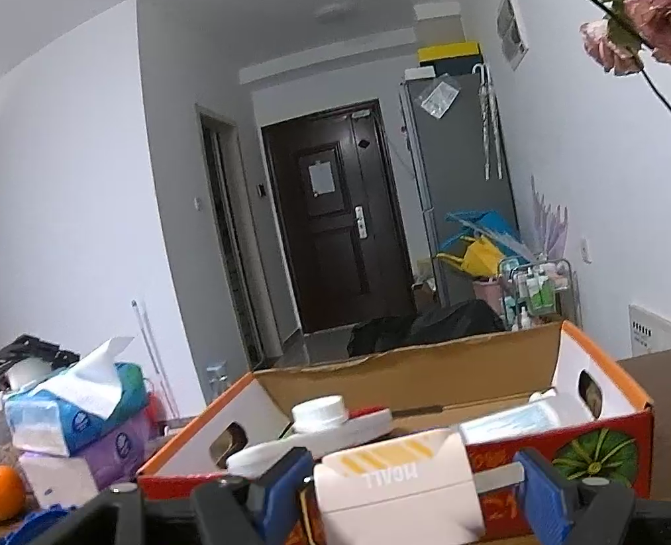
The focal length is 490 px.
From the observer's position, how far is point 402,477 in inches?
4.32

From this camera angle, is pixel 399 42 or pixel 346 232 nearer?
pixel 399 42

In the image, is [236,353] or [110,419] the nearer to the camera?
[110,419]

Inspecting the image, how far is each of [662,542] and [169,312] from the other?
9.278 feet

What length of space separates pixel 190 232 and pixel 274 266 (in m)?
1.584

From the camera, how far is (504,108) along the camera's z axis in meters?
2.562

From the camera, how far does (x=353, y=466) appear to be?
115 mm

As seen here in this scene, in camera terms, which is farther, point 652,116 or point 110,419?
point 652,116

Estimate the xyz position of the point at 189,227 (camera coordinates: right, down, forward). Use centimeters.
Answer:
(-92.7, -29.8, 302.5)

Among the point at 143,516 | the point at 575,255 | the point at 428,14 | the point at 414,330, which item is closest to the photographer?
the point at 143,516

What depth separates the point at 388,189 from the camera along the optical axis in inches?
181.61

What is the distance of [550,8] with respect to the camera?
4.625 feet

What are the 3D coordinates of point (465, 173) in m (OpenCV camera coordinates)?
(0.754, -0.601, 2.838)

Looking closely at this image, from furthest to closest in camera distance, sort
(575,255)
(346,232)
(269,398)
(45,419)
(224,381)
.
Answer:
(346,232) > (224,381) > (575,255) > (269,398) > (45,419)

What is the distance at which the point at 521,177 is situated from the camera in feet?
8.143

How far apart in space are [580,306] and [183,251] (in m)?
2.211

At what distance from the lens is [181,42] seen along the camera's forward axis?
10.531 ft

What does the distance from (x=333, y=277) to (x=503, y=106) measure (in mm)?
2585

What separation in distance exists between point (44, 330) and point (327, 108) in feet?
10.353

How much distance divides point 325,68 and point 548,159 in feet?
10.347

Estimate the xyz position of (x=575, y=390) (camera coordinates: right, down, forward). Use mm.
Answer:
(199, 96, 369)

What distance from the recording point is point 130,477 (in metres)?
0.442

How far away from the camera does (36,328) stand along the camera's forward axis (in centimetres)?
283.8
